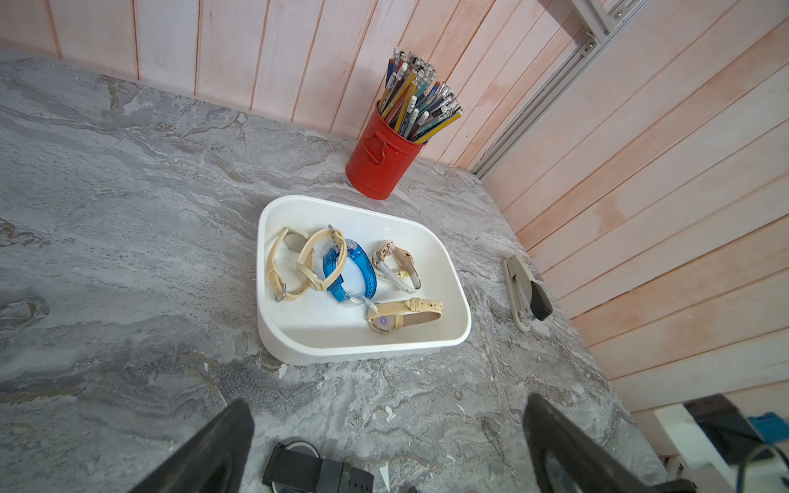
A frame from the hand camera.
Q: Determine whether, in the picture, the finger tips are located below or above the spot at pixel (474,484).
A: In the picture, the finger tips are above the spot at pixel (474,484).
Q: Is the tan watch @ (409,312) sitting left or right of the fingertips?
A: The tan watch @ (409,312)? right.
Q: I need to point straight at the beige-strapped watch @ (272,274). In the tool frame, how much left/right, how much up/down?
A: It's 11.5 centimetres left and 5.6 centimetres down.
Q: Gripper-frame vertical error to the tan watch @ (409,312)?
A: Shift 10.9 centimetres down.
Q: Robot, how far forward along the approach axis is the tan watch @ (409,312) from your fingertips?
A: 18.6 centimetres forward.
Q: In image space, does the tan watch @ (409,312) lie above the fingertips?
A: Yes.
